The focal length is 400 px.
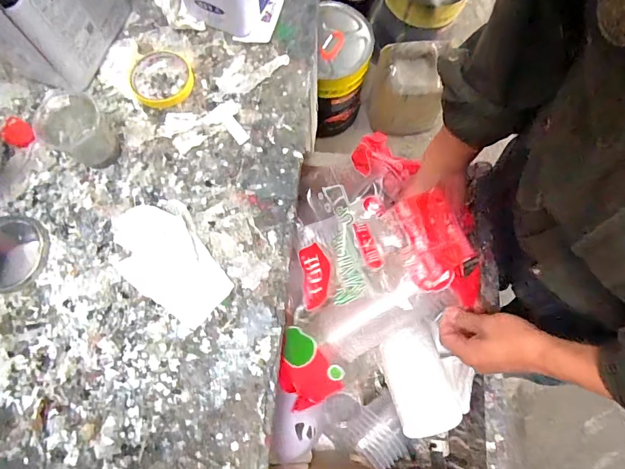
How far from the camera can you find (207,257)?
495 millimetres

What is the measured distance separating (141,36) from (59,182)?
9.54 inches

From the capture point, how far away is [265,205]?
52.0 cm

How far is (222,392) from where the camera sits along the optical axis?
46.3 centimetres

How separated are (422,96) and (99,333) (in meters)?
1.070

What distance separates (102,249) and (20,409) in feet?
0.655

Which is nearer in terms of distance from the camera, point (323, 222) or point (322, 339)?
point (322, 339)

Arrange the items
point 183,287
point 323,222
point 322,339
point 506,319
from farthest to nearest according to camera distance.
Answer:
point 323,222 > point 322,339 > point 183,287 > point 506,319

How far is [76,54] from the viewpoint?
0.525 m

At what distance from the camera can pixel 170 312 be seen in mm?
479

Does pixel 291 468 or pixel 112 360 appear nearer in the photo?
pixel 112 360

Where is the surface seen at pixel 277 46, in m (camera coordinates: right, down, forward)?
(-0.050, -0.269, 0.582)

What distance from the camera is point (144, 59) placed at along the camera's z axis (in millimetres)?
569

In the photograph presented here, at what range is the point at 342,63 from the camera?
1160 mm

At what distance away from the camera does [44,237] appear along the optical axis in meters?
0.503

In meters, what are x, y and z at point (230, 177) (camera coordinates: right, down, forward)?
(-0.107, -0.074, 0.529)

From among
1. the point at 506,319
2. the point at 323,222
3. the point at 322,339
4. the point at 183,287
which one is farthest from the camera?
the point at 323,222

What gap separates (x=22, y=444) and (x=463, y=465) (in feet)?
1.898

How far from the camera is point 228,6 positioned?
55.8cm

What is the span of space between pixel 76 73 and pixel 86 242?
23.1 cm

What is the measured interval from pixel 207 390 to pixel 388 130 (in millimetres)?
1089

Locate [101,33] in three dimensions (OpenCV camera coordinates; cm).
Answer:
(-28.7, -27.3, 55.2)

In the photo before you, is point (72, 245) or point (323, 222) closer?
point (72, 245)
